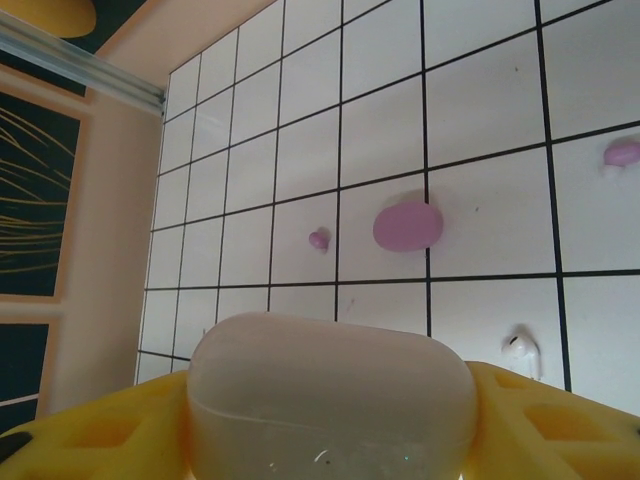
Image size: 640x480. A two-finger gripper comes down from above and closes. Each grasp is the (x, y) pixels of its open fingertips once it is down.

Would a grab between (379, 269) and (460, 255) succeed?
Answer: No

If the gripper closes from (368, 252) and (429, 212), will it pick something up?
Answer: No

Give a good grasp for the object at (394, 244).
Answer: [[410, 197], [414, 263]]

